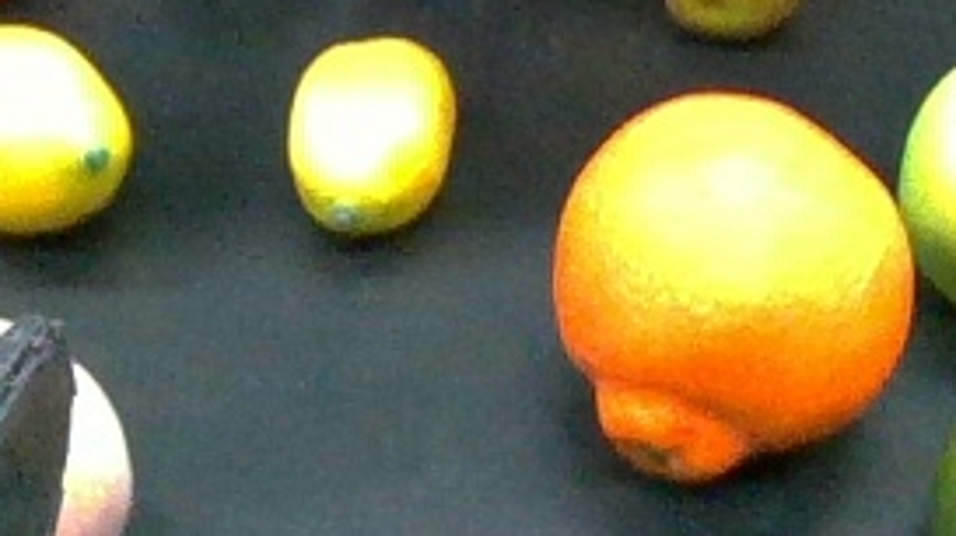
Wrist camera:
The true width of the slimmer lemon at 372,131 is 6.0 centimeters.
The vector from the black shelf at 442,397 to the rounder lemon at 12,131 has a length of 16.6 centimeters.
